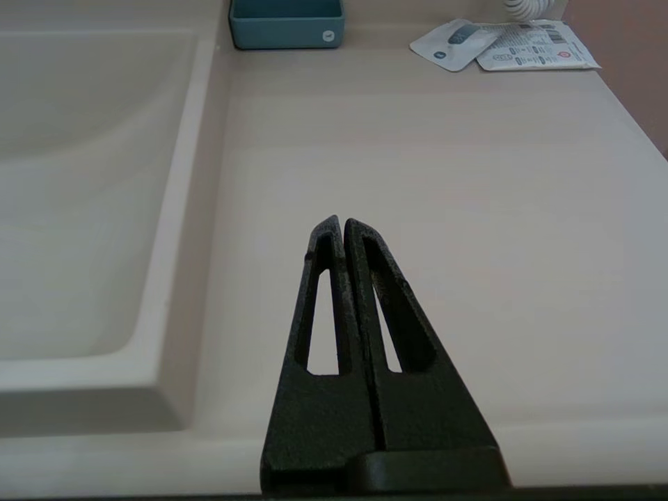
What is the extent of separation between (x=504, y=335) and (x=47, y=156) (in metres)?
0.449

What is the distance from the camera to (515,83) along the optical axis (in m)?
0.451

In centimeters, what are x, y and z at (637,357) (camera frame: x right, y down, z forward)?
(18.4, 6.5, 27.6)

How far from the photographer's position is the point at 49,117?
41.8 cm

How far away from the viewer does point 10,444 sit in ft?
0.761

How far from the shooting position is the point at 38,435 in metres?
0.233

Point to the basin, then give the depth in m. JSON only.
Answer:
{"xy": [5, 209], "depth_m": 0.399}

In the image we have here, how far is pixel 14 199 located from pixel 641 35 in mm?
746

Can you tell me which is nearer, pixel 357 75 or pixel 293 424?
pixel 293 424

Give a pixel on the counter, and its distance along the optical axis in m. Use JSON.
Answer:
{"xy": [458, 209], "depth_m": 0.346}

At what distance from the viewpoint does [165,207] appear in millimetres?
272

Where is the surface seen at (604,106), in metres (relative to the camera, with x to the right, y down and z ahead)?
(0.257, -0.137, 0.432)

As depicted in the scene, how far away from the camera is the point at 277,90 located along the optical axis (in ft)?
1.423

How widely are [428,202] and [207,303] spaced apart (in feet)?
0.598

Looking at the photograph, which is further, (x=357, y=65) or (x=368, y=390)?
(x=357, y=65)

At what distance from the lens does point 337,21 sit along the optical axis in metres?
0.453

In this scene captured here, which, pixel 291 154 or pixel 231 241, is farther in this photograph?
pixel 291 154

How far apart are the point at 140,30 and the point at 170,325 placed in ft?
0.980

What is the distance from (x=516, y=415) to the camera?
252mm
